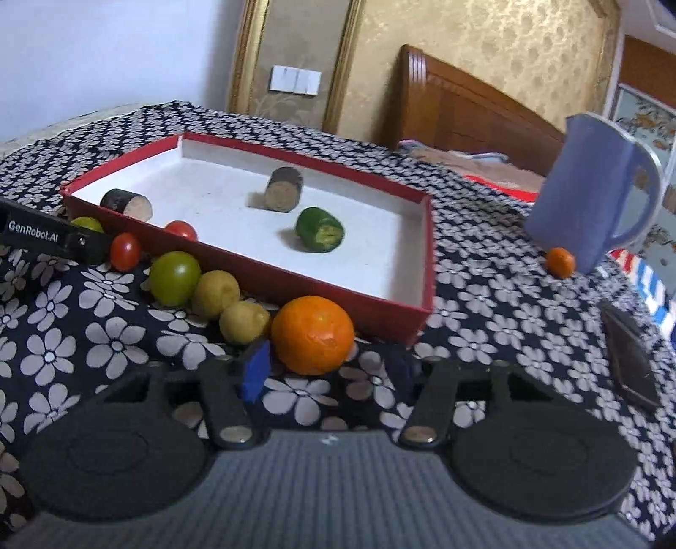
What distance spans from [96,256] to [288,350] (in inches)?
5.95

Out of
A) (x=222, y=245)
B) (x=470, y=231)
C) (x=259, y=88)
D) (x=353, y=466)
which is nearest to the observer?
(x=353, y=466)

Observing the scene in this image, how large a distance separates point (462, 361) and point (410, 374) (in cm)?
12.3

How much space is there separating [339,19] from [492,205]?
2.924 feet

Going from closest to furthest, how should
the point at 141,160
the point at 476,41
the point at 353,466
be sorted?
the point at 353,466 < the point at 141,160 < the point at 476,41

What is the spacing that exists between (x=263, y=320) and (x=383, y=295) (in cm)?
10.0

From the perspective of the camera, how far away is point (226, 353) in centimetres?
15.5

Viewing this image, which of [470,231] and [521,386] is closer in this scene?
[521,386]

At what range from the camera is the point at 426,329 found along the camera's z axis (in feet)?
0.679

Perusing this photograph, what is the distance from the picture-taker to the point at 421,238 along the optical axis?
27.6 centimetres

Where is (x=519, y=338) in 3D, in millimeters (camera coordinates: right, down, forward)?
(156, 58, 216)

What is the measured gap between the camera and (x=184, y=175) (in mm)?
327

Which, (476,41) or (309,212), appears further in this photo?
(476,41)

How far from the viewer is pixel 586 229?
0.342 m

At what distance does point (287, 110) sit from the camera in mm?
1016

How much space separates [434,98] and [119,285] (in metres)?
1.338

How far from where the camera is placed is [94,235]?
0.168m

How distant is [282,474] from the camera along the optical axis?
46 millimetres

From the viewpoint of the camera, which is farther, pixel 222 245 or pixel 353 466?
pixel 222 245

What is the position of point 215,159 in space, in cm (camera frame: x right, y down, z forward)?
(-13.9, -13.4, 35.9)

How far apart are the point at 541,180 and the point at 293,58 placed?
1.430m

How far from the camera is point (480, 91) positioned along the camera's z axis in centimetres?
122.4

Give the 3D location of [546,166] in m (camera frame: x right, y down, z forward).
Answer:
(1.481, -0.682, 1.666)
